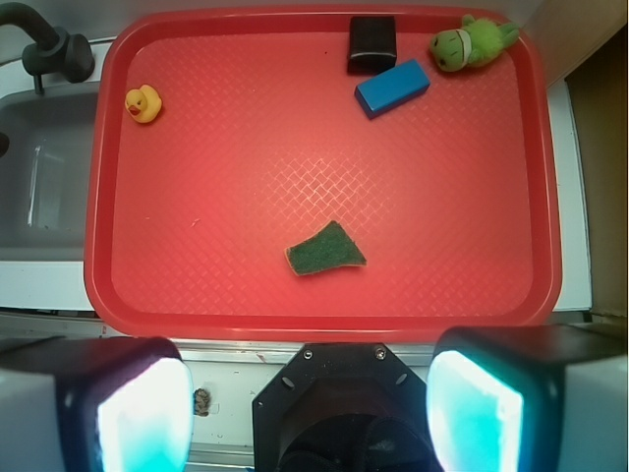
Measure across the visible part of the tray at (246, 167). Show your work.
True size: about 43.1 cm
Edge pixels: (91, 170), (553, 176)
Size in pixels = sqrt((553 - 91)^2 + (176 - 170)^2) = 462 px
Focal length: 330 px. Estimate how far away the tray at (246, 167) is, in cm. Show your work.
Distance from the camera = focal length * true size / size in pixels = 330 * 43.1 / 462 = 30.8 cm
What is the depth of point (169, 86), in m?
0.32
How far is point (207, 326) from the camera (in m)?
0.28
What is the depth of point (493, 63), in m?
0.31
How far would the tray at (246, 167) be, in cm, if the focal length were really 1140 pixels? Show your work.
Distance from the camera = focal length * true size / size in pixels = 1140 * 43.1 / 462 = 106.4 cm
